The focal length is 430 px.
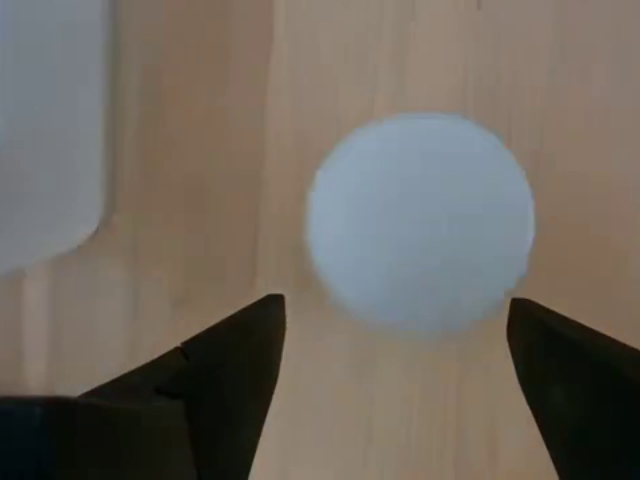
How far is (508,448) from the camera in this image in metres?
0.147

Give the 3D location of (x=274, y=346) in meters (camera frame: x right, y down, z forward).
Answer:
(-0.010, 0.024, 0.097)

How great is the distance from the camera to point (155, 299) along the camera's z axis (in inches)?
6.54

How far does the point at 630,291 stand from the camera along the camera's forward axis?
0.440 feet

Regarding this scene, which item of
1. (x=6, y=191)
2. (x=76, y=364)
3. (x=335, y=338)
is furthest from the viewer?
(x=76, y=364)

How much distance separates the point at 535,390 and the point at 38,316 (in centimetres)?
17.8

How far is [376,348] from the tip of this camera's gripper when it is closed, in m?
0.048

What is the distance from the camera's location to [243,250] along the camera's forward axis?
0.158 m

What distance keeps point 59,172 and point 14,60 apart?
3.2cm

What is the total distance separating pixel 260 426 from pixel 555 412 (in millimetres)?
60

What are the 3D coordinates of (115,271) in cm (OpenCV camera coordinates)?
(-7.6, 1.2, 16.8)

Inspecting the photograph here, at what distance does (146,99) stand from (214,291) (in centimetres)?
7.2

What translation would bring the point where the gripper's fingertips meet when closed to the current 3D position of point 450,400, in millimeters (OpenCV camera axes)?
(26, 37, 41)

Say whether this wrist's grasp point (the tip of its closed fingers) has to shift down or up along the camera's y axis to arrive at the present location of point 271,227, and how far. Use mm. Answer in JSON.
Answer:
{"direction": "up", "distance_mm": 25}

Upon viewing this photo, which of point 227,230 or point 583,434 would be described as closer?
point 583,434

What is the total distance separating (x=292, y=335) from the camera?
0.517ft

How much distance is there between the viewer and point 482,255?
79 mm

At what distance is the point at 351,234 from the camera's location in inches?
3.26

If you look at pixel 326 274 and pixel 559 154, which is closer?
pixel 326 274

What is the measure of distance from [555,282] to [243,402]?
0.364 feet

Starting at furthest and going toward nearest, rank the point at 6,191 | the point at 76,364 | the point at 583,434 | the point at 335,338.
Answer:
the point at 76,364
the point at 335,338
the point at 6,191
the point at 583,434

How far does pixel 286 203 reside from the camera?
0.153 m

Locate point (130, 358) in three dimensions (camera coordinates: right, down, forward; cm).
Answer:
(-7.2, 4.5, 17.1)

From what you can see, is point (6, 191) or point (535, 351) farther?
point (6, 191)

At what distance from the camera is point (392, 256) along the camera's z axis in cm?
8.2

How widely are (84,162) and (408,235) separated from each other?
119mm

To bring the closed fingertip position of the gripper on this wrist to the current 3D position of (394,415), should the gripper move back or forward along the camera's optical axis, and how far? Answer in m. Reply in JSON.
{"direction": "forward", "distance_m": 0.045}
